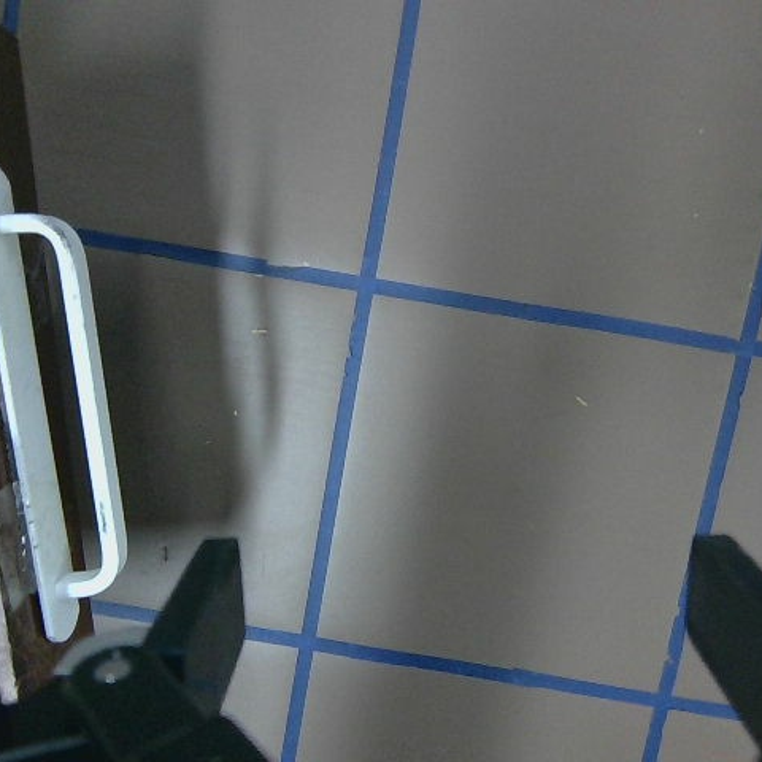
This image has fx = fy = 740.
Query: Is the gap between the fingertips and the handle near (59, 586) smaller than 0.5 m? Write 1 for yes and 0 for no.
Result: 1
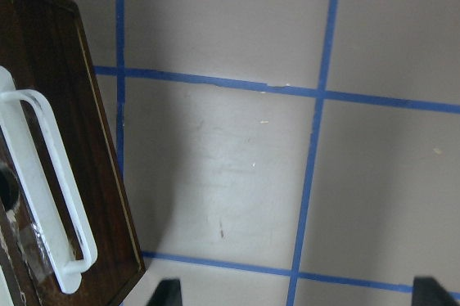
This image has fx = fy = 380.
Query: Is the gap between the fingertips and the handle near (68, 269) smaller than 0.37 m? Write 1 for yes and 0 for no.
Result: 1
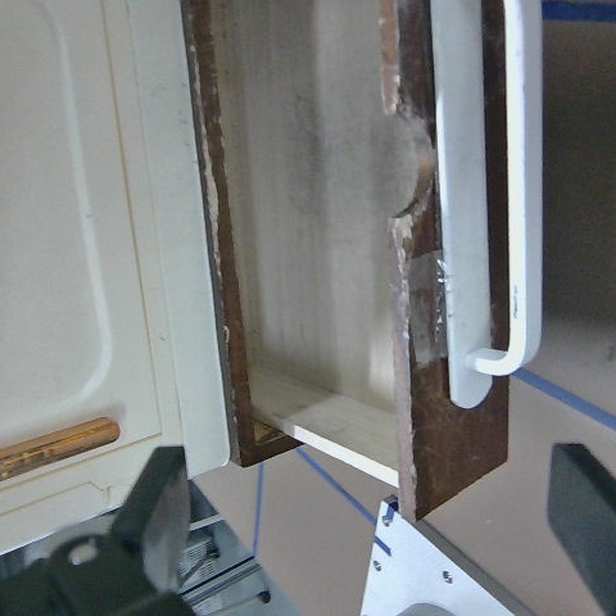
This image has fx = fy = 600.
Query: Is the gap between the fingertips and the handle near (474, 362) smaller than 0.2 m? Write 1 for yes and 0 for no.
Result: 1
